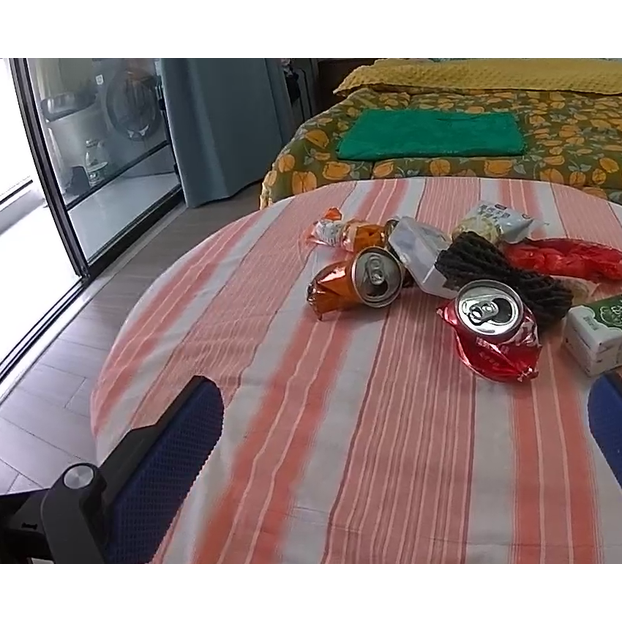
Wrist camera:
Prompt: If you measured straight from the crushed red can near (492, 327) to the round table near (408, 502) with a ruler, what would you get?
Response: 14.3 centimetres.

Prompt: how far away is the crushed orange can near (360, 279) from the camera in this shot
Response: 40.7 centimetres.

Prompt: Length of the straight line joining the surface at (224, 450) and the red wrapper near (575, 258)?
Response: 36.6 centimetres.

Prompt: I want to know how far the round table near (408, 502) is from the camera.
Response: 26.5 centimetres.

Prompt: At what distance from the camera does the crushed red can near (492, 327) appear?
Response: 31.4 centimetres.

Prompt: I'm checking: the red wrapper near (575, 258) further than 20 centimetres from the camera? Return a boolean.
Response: True

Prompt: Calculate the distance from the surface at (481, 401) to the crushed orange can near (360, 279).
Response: 15.6 centimetres.

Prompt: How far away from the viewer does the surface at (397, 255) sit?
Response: 44.1 centimetres.

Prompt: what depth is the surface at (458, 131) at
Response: 80.8 centimetres.

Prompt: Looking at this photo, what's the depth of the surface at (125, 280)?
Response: 158.8 centimetres.

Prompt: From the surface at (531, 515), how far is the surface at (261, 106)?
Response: 209.8 centimetres.

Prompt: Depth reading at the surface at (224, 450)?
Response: 32.6 centimetres.

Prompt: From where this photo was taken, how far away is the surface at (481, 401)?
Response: 31.8 centimetres.

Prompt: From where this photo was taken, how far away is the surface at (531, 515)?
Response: 23.4 centimetres.

